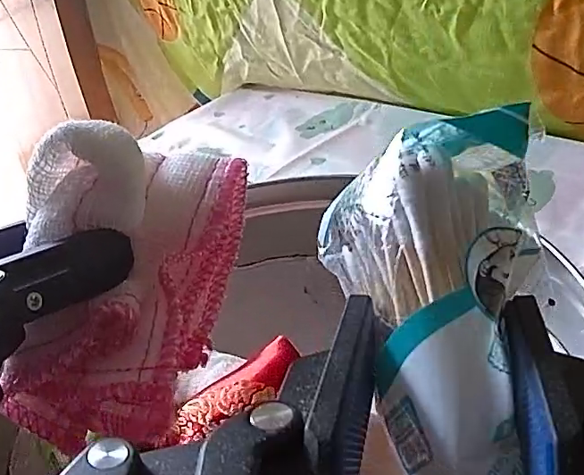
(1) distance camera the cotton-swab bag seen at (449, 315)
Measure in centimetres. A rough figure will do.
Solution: ~10 cm
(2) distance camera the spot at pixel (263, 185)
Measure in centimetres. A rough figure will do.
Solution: ~29 cm
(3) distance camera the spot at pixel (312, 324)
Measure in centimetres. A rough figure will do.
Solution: ~28 cm
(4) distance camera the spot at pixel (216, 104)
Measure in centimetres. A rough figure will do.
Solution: ~60 cm
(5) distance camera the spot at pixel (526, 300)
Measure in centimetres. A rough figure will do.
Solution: ~10 cm
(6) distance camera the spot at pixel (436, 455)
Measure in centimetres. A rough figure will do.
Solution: ~9 cm
